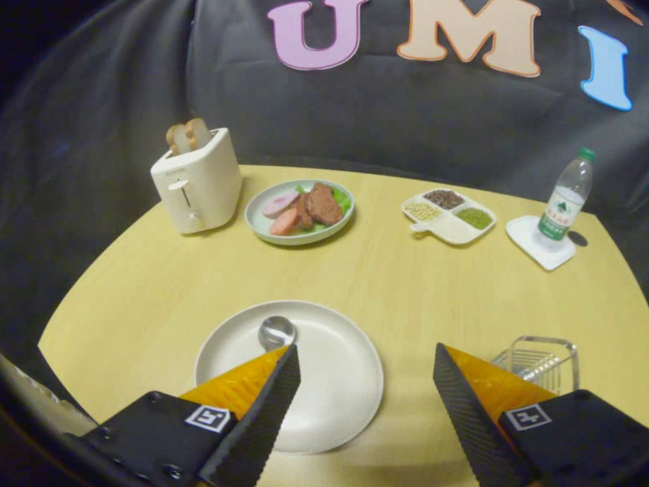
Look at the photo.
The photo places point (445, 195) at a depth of 560 mm.
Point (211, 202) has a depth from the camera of 486 mm.
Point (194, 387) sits 267 mm from the camera.
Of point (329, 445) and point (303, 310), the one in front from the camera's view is point (329, 445).
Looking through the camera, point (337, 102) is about 662 mm away.
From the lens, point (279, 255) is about 458 mm away.
